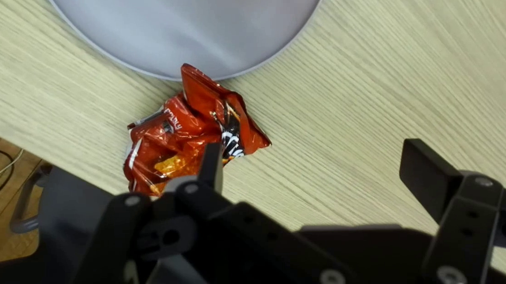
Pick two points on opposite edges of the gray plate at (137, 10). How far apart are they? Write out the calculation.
True size ≈ 22.1 cm
Edge pixels: (63, 18), (309, 18)
Apparent size = 309 - 63 = 246 px
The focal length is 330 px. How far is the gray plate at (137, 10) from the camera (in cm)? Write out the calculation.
Depth = focal length × true size / apparent size = 330 × 22.1 / 246 = 29.6 cm
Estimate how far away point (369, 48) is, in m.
0.367
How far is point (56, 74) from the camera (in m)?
0.295
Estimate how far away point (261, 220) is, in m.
0.092
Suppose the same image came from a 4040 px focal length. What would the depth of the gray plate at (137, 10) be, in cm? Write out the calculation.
Depth = focal length × true size / apparent size = 4040 × 22.1 / 246 = 362.9 cm
